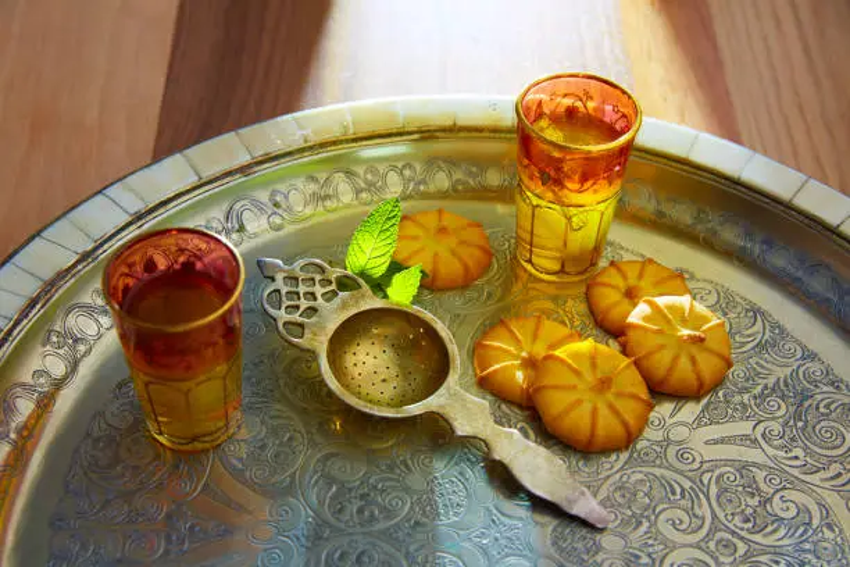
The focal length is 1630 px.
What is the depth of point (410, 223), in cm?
69.4
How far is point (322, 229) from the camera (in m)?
0.71
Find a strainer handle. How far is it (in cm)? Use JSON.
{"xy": [522, 457], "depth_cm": 61.7}
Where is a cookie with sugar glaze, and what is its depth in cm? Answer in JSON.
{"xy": [590, 396], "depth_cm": 63.0}
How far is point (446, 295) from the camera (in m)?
0.69
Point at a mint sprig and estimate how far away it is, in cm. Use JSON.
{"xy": [381, 256], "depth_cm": 66.8}
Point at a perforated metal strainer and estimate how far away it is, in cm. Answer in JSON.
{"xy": [402, 367], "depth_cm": 65.2}
